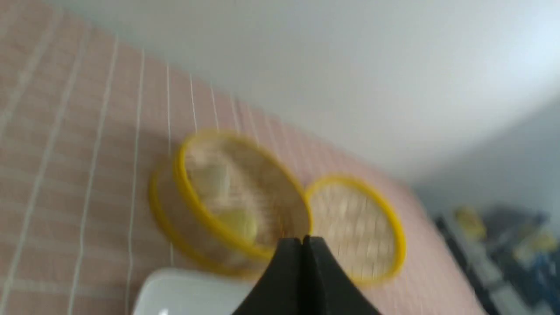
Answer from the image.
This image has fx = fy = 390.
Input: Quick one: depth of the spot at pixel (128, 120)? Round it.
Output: 51 cm
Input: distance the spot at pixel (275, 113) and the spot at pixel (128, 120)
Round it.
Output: 38 cm
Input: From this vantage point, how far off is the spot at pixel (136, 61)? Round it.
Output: 61 cm
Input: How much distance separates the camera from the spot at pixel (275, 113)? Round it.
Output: 84 cm
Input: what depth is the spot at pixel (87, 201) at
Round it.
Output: 39 cm
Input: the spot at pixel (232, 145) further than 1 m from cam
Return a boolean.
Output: false
